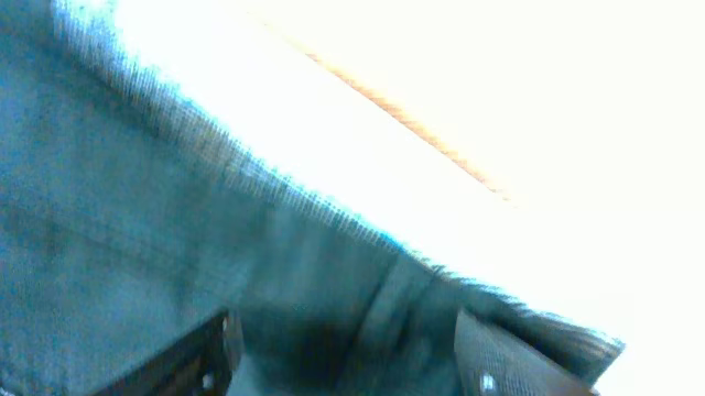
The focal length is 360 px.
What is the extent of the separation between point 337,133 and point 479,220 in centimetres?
5.4

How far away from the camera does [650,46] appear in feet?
0.36

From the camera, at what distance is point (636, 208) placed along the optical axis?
11.2 cm

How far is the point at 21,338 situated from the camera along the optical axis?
0.14 metres

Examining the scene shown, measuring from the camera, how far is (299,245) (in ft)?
0.40

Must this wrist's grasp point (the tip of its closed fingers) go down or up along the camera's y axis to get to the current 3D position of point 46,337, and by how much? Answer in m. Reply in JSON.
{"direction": "down", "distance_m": 0.021}

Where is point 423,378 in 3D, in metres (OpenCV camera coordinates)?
(0.025, 0.061, 0.119)

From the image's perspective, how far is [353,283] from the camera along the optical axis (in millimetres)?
121

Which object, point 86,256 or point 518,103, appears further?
point 86,256

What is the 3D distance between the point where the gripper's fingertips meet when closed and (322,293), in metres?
0.03

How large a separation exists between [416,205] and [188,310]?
0.301 feet

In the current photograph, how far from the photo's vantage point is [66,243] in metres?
0.14

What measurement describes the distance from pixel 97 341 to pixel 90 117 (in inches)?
3.40

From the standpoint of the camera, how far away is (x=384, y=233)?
117mm

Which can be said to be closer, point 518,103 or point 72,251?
point 518,103

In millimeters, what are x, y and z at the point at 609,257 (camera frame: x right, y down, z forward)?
(83, 19, 113)

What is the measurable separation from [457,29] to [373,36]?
0.03 meters

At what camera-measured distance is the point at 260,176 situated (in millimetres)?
123

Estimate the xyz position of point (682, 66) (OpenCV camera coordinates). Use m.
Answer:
(0.102, -0.040, 0.109)

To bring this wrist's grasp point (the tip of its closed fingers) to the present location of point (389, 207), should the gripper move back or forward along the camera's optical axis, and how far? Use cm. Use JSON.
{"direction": "forward", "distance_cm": 2.2}

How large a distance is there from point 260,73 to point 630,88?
119 millimetres

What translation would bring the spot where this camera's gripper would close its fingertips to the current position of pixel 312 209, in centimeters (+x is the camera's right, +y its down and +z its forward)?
(-1.2, -3.1, 2.6)

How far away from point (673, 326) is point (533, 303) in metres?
0.04

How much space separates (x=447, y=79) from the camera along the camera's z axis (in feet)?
0.39
